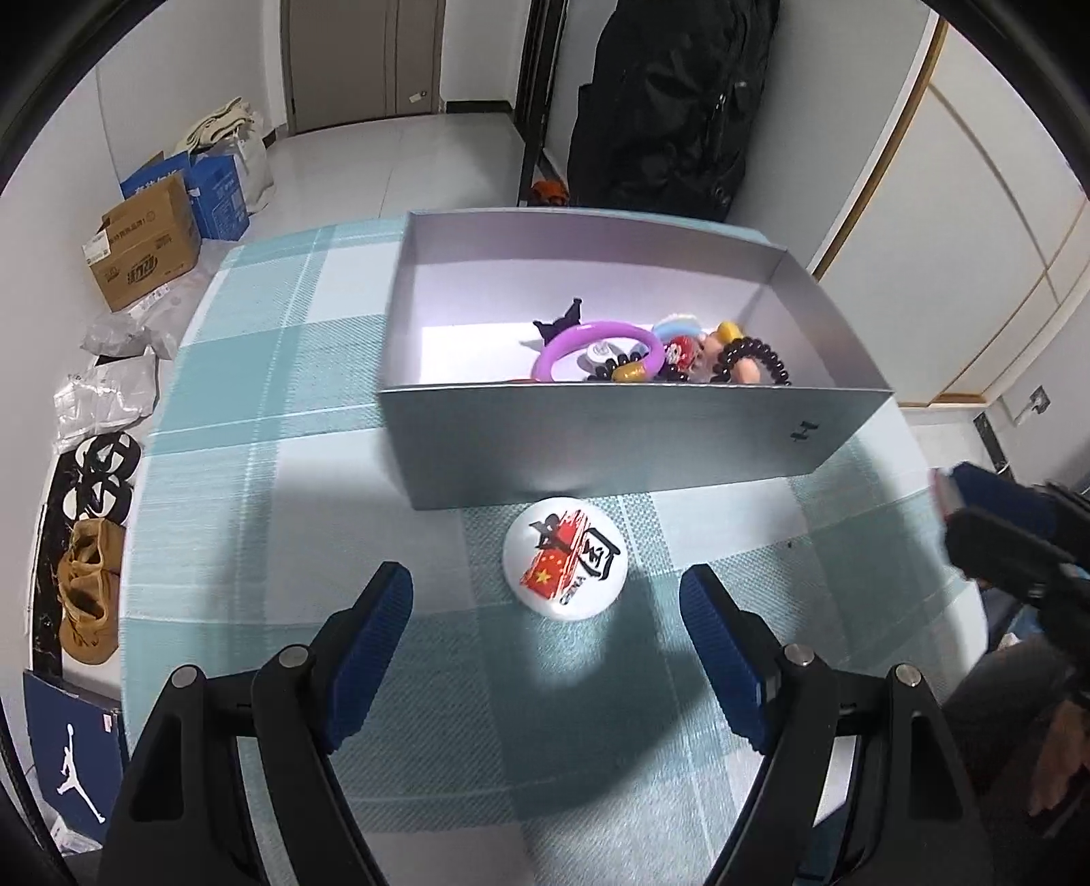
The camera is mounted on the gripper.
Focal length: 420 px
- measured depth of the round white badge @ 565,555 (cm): 13.5
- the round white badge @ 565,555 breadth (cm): 4.2
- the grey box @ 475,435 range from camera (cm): 11.0
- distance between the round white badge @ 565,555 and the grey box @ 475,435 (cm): 5.2
